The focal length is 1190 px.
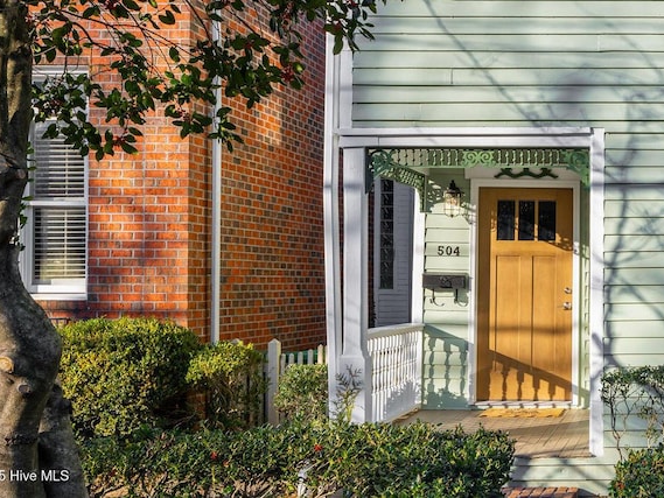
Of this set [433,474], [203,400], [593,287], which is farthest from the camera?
[203,400]

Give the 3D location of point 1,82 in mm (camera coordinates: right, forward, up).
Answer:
(-1377, 4967, 696)

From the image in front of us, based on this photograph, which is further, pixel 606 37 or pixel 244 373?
pixel 244 373

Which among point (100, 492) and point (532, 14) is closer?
point (100, 492)

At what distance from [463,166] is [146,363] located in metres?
3.16

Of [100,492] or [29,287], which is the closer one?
[100,492]

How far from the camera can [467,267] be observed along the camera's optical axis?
12576 millimetres

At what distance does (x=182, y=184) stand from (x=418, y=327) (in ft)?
9.81

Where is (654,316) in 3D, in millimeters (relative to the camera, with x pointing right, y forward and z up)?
(2529, 9348, -532)

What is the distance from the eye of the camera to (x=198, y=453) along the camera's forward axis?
6.18 meters

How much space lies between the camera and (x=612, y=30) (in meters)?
9.38

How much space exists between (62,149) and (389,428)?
5.81 meters

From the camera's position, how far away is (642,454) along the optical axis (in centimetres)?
693

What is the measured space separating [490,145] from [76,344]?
3898 mm

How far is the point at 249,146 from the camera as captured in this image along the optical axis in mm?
12423

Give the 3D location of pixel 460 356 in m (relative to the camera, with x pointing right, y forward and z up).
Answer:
(1.35, 12.54, -1.13)

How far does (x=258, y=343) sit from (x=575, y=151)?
4517 millimetres

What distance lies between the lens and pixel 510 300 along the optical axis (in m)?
12.6

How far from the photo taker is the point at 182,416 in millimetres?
10838

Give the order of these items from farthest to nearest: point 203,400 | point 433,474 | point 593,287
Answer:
1. point 203,400
2. point 593,287
3. point 433,474

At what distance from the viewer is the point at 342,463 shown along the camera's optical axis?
6.07 m

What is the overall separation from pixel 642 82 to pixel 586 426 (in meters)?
3.46

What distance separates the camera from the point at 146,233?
11034mm
